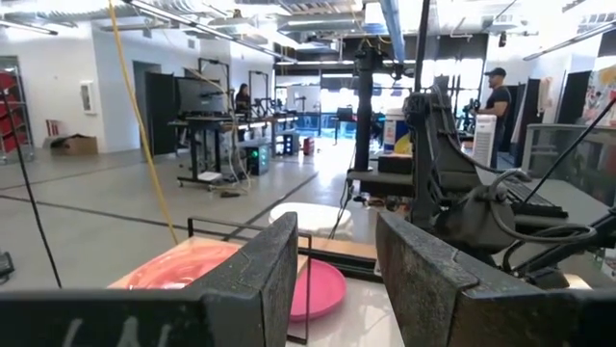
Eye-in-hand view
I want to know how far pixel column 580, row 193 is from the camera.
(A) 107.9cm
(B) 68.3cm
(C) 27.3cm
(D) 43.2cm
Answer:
(A)
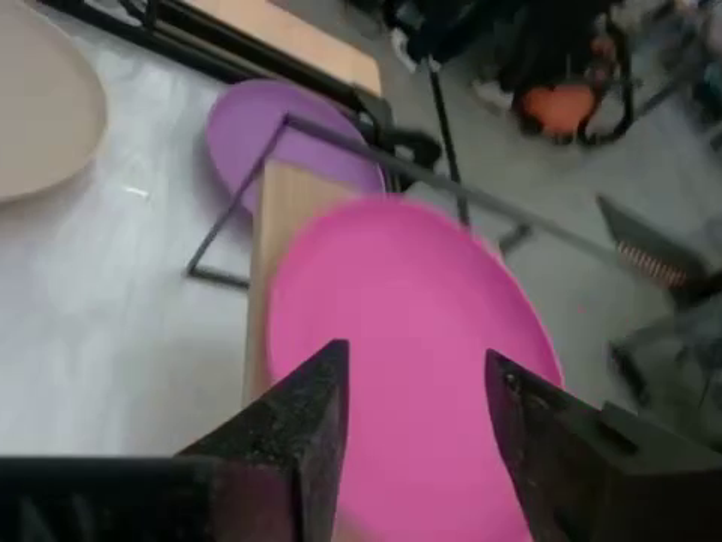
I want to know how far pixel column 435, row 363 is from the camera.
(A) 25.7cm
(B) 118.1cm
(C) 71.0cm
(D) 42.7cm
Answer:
(A)
